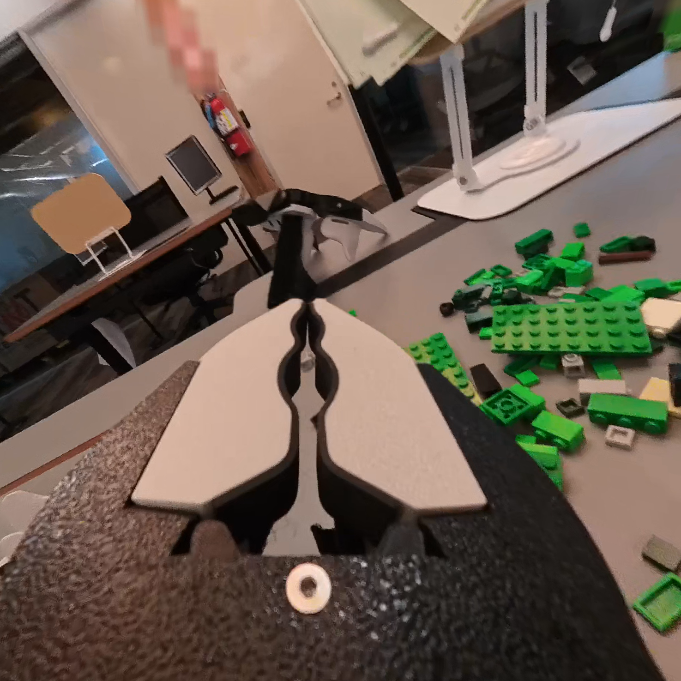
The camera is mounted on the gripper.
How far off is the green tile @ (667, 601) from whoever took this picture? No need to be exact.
12 cm.
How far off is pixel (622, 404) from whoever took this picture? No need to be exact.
17 cm.
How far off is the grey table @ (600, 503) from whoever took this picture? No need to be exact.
15 cm.
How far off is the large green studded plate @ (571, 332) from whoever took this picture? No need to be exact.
20 cm.
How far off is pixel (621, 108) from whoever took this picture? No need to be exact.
44 cm.
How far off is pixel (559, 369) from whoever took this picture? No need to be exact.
20 cm.
